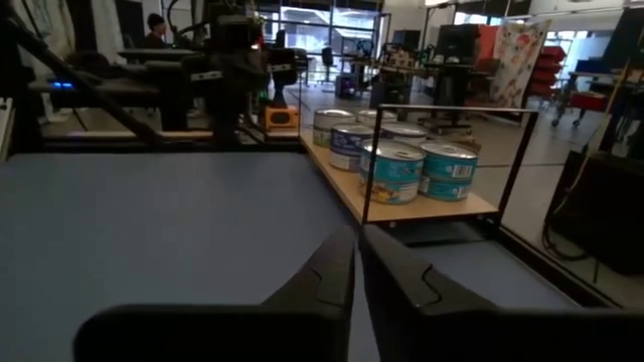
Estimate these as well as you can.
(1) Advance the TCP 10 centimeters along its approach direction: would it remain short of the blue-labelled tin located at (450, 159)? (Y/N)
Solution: Y
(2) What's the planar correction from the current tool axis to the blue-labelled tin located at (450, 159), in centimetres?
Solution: right 15.4 / down 6.5
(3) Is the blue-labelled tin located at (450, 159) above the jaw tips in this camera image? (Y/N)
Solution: Y
